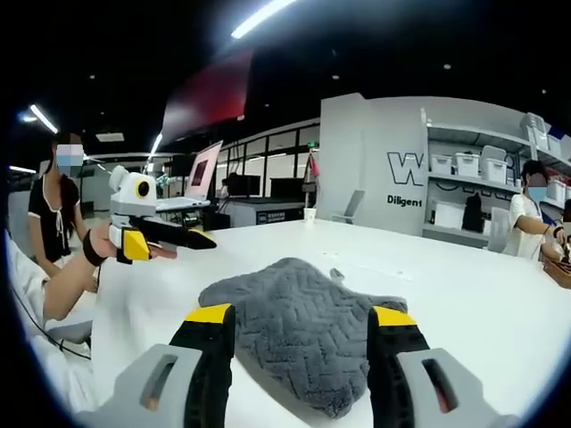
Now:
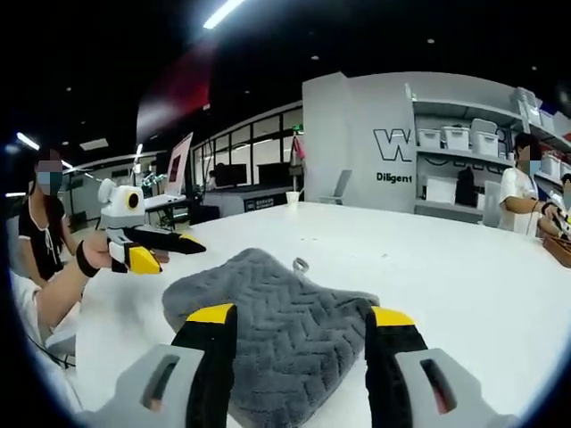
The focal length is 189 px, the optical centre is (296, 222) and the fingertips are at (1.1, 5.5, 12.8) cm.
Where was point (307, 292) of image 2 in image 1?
[346, 296]
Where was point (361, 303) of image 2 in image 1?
[392, 305]
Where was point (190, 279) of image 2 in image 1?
[231, 281]
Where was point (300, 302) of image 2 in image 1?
[342, 304]
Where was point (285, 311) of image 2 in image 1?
[331, 311]
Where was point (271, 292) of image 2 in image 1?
[317, 295]
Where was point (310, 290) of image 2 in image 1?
[349, 295]
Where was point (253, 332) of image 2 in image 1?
[305, 327]
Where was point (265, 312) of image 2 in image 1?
[315, 311]
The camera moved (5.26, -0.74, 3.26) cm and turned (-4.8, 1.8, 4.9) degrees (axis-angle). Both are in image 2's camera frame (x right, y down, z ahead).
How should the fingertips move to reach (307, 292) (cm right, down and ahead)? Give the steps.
In image 1: (346, 296)
Lens distortion: too large to triangulate
Depth by eye ≈ 20.3 cm
Right of the camera ≈ 1.3 cm
Down from the camera ≈ 7.8 cm
From the fingertips = (right, down, depth) - fingertips = (1.3, 7.8, 20.3) - (1.1, 5.5, 12.8) = (0.2, 2.3, 7.5) cm
Would the fingertips close on that exact spot? no
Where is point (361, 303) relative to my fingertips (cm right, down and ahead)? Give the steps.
In image 1: (392, 305)
Lens distortion: too large to triangulate
Depth by eye ≈ 16.3 cm
Right of the camera ≈ 6.3 cm
Down from the camera ≈ 7.8 cm
From the fingertips = (right, down, depth) - fingertips = (6.3, 7.8, 16.3) - (1.1, 5.5, 12.8) = (5.2, 2.3, 3.5) cm
Would the fingertips close on that exact spot? no
